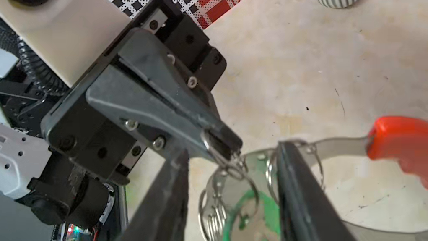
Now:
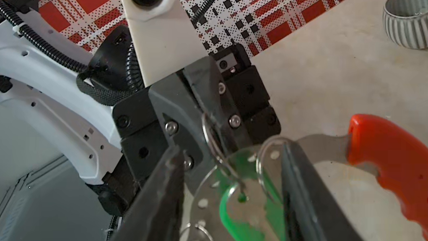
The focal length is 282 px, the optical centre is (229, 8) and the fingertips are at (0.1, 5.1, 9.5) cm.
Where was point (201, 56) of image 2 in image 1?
[123, 26]
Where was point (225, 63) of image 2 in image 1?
[155, 22]
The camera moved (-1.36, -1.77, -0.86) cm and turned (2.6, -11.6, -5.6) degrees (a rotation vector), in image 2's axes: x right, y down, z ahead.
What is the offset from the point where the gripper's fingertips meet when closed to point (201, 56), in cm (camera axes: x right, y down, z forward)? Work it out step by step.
Match in image 1: (123, 26)
Lens distortion: small, but non-square pixels can throw off triangulation
Estimated depth ≈ 19.9 cm
Right of the camera ≈ -2.0 cm
Down from the camera ≈ 3.1 cm
From the fingertips = (right, down, depth) − fingertips = (-2.0, 3.1, 19.9) − (0.1, 5.1, 9.5) = (-2.1, -2.0, 10.4) cm
Would closing now pinch that exact spot? no
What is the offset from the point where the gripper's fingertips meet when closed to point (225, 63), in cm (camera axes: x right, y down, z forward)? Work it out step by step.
Match in image 1: (155, 22)
Lens distortion: small, but non-square pixels can throw off triangulation
Estimated depth ≈ 21.2 cm
Right of the camera ≈ -0.3 cm
Down from the camera ≈ 3.8 cm
From the fingertips = (right, down, depth) − fingertips = (-0.3, 3.8, 21.2) − (0.1, 5.1, 9.5) = (-0.4, -1.3, 11.7) cm
Would closing now pinch that exact spot? no
